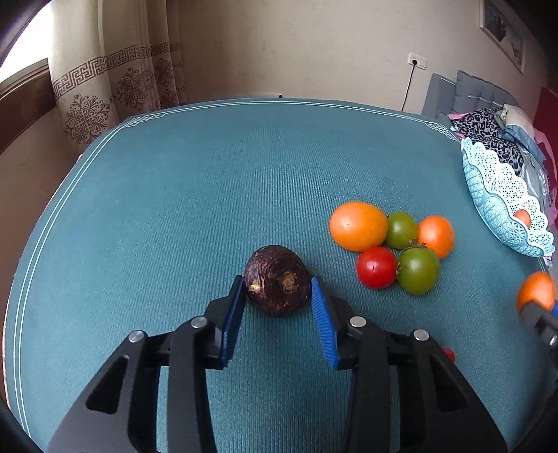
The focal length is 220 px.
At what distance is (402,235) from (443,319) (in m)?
0.08

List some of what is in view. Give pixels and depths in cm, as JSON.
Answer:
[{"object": "dark brown fruit", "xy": [277, 284], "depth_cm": 11.1}]

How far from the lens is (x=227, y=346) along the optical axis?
0.07m

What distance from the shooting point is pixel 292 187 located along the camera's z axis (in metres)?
0.20

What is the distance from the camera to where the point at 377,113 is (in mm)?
358

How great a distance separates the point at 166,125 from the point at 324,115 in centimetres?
25.8

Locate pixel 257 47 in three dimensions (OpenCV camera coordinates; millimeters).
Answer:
(-109, -1042, 902)

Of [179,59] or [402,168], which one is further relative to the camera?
[179,59]

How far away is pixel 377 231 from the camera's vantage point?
0.14m

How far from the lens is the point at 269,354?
10.8 cm

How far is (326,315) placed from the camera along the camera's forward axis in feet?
0.28

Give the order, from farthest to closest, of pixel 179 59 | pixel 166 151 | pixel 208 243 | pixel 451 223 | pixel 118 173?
1. pixel 179 59
2. pixel 166 151
3. pixel 118 173
4. pixel 451 223
5. pixel 208 243

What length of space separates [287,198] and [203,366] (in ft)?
0.49

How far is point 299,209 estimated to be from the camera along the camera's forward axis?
17.8cm

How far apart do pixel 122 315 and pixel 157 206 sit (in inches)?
3.95

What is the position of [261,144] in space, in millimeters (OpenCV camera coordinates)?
(-18, -101, 242)

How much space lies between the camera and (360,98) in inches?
46.69
